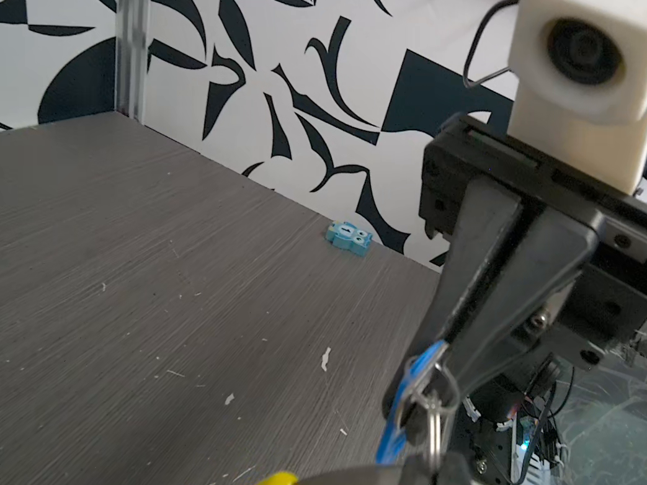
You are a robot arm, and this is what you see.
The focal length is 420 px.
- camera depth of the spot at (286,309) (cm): 55
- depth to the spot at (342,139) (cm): 77
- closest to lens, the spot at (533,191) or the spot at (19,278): spot at (533,191)
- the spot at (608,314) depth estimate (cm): 14
